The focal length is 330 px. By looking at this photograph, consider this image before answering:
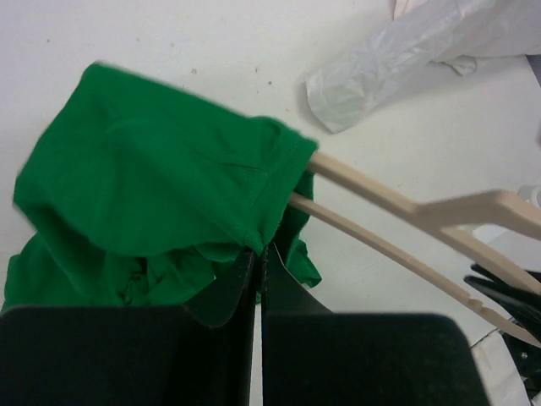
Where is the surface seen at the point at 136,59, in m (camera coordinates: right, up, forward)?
(-0.187, 0.195, 0.438)

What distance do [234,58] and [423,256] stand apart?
415 mm

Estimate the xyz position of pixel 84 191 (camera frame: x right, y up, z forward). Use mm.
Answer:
(-121, 9, 206)

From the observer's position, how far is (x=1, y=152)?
0.379m

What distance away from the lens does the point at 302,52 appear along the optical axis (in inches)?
20.02

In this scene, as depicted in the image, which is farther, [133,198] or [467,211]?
[133,198]

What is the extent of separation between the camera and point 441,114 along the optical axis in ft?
1.852

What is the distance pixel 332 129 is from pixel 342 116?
0.030 meters

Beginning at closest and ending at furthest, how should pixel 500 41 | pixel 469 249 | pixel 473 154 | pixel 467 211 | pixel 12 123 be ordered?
pixel 467 211 → pixel 469 249 → pixel 12 123 → pixel 500 41 → pixel 473 154

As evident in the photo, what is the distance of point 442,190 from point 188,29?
0.466m

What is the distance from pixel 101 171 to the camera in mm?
206

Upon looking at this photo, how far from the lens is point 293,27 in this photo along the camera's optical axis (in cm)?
51.1

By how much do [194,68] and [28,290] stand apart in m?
0.339

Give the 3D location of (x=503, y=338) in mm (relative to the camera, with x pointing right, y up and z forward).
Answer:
(362, -212, 518)

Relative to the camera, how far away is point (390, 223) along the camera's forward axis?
50.5cm

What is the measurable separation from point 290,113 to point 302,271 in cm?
23.0

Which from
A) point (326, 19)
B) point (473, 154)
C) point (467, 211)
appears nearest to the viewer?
point (467, 211)

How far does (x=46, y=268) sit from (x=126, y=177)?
24.2 cm

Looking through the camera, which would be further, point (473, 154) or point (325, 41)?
point (473, 154)

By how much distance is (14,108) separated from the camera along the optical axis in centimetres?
39.0

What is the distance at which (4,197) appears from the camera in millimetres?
374

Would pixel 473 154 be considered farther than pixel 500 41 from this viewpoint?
Yes

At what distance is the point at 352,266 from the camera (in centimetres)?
47.7
